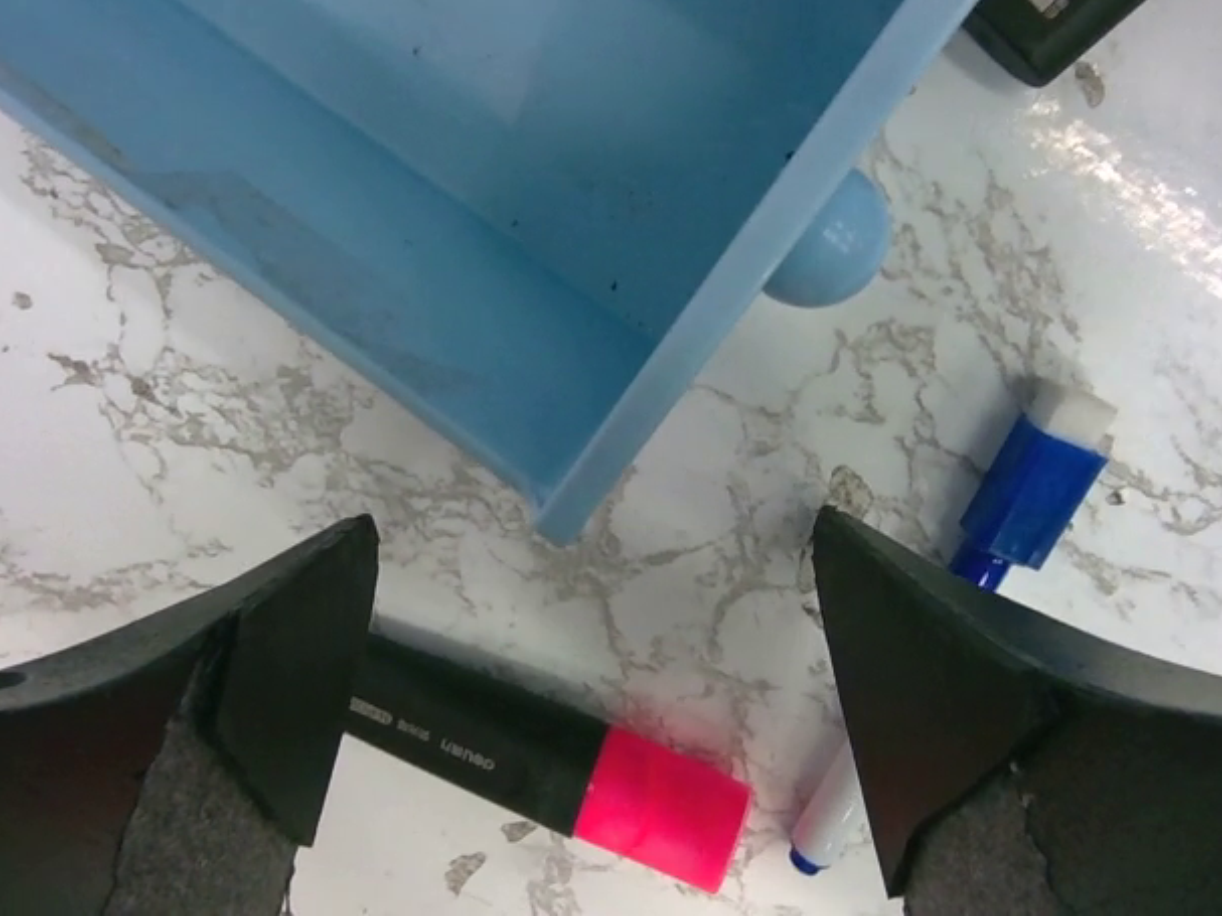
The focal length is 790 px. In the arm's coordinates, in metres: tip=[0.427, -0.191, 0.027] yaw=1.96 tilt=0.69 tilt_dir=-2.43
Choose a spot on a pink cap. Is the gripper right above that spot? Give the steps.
Pink cap: pixel (663, 810)
Where the gripper would land: (609, 513)
Gap right in the picture ≈ 0.014 m
Gap up in the picture ≈ -0.059 m
Picture right, in the arm's axes = (cos(yaw), sin(yaw)) = (cos(1.96), sin(1.96)) = (-0.379, 0.925)
Picture up, in the arm's axes = (-sin(yaw), cos(yaw)) = (-0.925, -0.379)
Move = gap right × picture right + gap up × picture up = 0.014 × (-0.379, 0.925) + (-0.059) × (-0.925, -0.379) = (0.049, 0.035) m
New position = tip + move = (0.427, -0.191) + (0.049, 0.035) = (0.476, -0.156) m
Distance to move = √(0.049² + 0.035²) = 0.060 m
Lined up (within 0.02 m)? 0.060 ≥ 0.02, so no
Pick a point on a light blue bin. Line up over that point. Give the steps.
Light blue bin: pixel (516, 172)
Where the gripper would land: (609, 513)
Gap right in the picture ≈ -0.016 m
Gap up in the picture ≈ 0.066 m
Picture right, in the arm's axes = (cos(yaw), sin(yaw)) = (cos(1.96), sin(1.96)) = (-0.379, 0.925)
Picture up, in the arm's axes = (-sin(yaw), cos(yaw)) = (-0.925, -0.379)
Move = gap right × picture right + gap up × picture up = -0.016 × (-0.379, 0.925) + 0.066 × (-0.925, -0.379) = (-0.055, -0.040) m
New position = tip + move = (0.427, -0.191) + (-0.055, -0.040) = (0.372, -0.231) m
Distance to move = √((-0.055)² + (-0.040)²) = 0.068 m
Lined up to begin with (within 0.02 m)? 0.068 ≥ 0.02, so no
